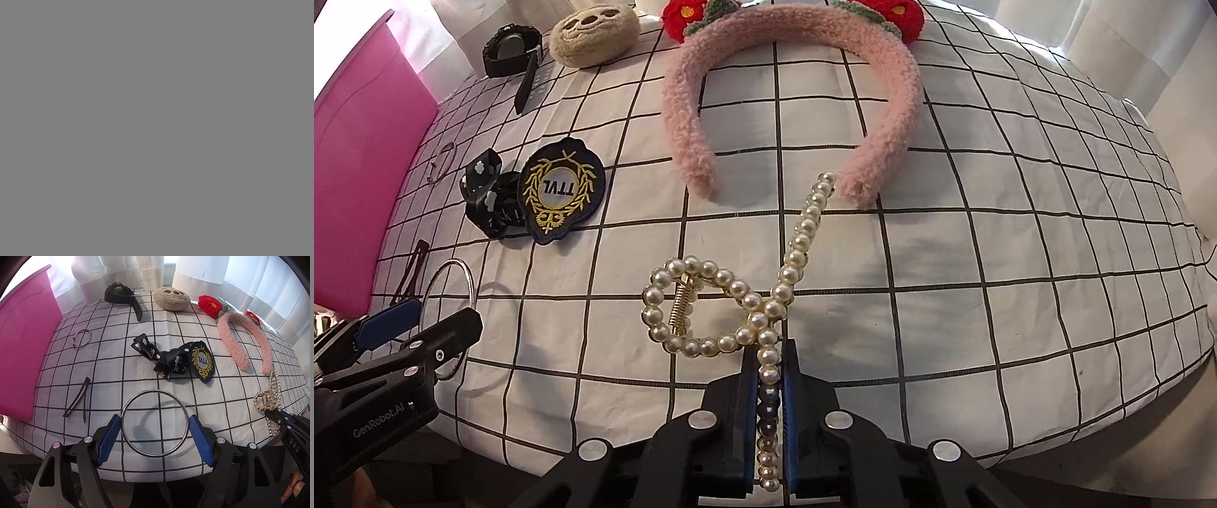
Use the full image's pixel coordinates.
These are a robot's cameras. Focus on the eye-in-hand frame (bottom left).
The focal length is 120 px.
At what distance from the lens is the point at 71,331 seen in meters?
0.198

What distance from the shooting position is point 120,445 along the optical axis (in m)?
0.124

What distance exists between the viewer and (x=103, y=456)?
2.52 inches

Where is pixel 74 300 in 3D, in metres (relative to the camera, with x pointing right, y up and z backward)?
(-0.248, 0.263, -0.229)

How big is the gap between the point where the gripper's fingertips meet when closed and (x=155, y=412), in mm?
11

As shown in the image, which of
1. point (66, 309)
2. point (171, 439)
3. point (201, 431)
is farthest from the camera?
point (66, 309)

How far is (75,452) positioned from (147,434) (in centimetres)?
8.7

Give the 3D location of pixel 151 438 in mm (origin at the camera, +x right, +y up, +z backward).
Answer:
(-5, -62, -129)

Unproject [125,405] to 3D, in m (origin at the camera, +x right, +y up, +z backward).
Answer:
(-0.034, -0.023, -0.133)

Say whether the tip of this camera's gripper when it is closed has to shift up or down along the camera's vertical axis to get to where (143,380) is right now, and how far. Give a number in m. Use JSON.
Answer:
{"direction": "up", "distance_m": 0.041}

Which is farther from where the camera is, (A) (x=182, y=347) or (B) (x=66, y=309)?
(B) (x=66, y=309)

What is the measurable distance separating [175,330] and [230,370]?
11.6cm

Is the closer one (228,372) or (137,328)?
(228,372)

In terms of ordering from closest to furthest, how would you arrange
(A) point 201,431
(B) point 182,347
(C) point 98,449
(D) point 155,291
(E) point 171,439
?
(C) point 98,449 < (A) point 201,431 < (E) point 171,439 < (B) point 182,347 < (D) point 155,291

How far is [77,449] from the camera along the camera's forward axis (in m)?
0.057

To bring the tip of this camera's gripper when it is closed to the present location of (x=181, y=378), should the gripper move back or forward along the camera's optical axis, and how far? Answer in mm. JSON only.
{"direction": "forward", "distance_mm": 27}

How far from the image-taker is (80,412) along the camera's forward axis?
0.139 metres

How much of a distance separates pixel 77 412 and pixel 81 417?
1.1cm

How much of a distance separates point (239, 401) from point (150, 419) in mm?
134

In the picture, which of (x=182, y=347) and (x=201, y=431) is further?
(x=182, y=347)

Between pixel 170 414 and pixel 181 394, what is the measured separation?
0.029 m

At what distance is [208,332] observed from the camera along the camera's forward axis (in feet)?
0.632

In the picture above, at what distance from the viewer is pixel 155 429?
0.134 m

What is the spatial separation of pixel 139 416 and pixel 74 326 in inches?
9.92

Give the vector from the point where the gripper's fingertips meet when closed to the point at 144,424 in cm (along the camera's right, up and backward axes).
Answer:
(-1.2, -1.2, -0.5)

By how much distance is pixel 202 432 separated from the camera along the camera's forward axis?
0.083 m

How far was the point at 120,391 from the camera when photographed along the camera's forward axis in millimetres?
151
